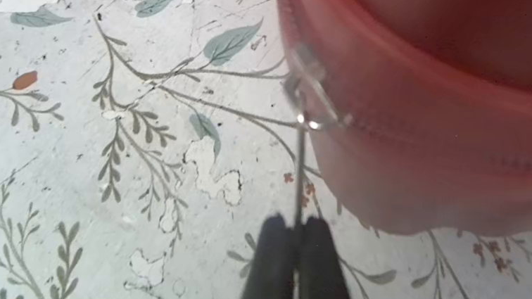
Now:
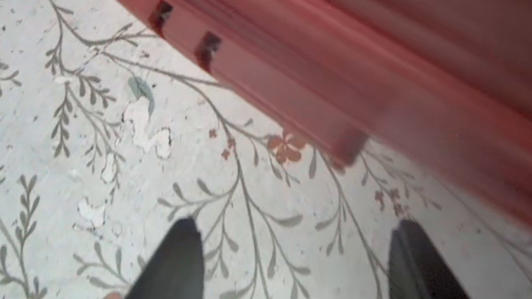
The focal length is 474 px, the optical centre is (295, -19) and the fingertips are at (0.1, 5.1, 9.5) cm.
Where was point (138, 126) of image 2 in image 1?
[203, 168]
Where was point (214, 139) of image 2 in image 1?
[290, 184]
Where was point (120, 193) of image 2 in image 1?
[182, 244]
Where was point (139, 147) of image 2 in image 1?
[204, 191]
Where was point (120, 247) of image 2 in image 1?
out of view
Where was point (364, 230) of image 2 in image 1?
[465, 287]
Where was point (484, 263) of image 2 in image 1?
out of view
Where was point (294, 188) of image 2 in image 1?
[383, 239]
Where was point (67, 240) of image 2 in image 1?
out of view
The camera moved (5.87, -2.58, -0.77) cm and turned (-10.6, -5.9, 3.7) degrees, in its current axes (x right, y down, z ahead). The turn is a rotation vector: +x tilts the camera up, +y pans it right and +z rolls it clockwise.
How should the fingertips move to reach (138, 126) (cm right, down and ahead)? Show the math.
Match in image 1: (203, 168)
Lens distortion: small
Without the rotation = (203, 168) rotated by (10.6, 5.9, -3.7) degrees = (265, 74)
Parallax in x = 265 - 138 = 127 px
Pixels from centre = 265 - 295 = -30 px
Depth = (focal length · move right - pixels from centre · move ahead) / parallax = (474 · 5.87 - (-30) · (-0.77)) / 127 = (2782.38 - 23.1) / 127 = 2759.28 / 127 = 21.7 cm
Right of the camera ≈ -7.2 cm
Down from the camera ≈ 6.2 cm
From the fingertips = (right, down, depth) - fingertips = (-7.2, 6.2, 21.7) - (0.1, 5.1, 9.5) = (-7.3, 1.1, 12.2) cm
Between the fingers? no
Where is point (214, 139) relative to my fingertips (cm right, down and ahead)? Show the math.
Match in image 1: (290, 184)
Lens distortion: small
Without the rotation = (290, 184) rotated by (10.6, 5.9, -3.7) degrees = (348, 86)
Parallax in x = 348 - 214 = 134 px
Pixels from centre = 348 - 295 = 53 px
Depth = (focal length · move right - pixels from centre · move ahead) / parallax = (474 · 5.87 - 53 · (-0.77)) / 134 = (2782.38 - (-40.81)) / 134 = 2823.19 / 134 = 21.1 cm
Right of the camera ≈ -3.6 cm
Down from the camera ≈ 6.6 cm
From the fingertips = (right, down, depth) - fingertips = (-3.6, 6.6, 21.1) - (0.1, 5.1, 9.5) = (-3.7, 1.5, 11.6) cm
Between the fingers? no
